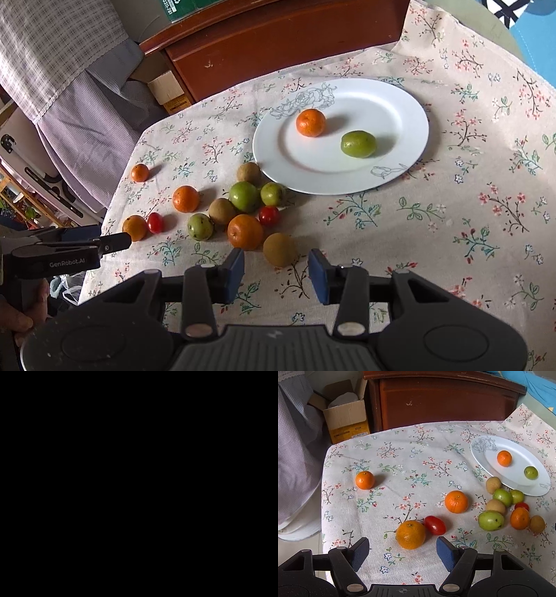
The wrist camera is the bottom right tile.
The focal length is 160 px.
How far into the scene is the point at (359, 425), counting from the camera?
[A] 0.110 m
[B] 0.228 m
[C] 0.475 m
C
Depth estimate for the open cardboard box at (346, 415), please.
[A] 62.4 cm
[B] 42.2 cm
B
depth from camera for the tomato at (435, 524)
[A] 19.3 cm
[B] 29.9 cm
A
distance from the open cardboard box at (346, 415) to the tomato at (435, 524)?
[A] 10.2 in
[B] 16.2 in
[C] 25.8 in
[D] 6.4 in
B
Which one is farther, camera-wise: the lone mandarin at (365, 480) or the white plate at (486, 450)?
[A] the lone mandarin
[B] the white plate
B
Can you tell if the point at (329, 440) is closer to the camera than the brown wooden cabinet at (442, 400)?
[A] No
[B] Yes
A
